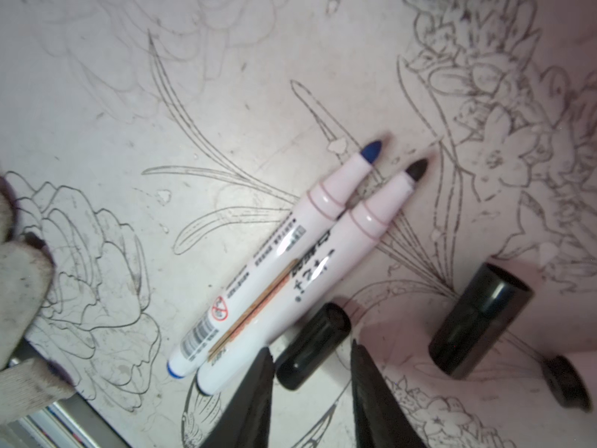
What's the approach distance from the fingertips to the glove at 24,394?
1.4 in.
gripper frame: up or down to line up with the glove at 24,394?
Down.
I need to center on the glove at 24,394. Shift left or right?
Left.
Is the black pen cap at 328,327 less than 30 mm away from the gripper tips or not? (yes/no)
Yes.
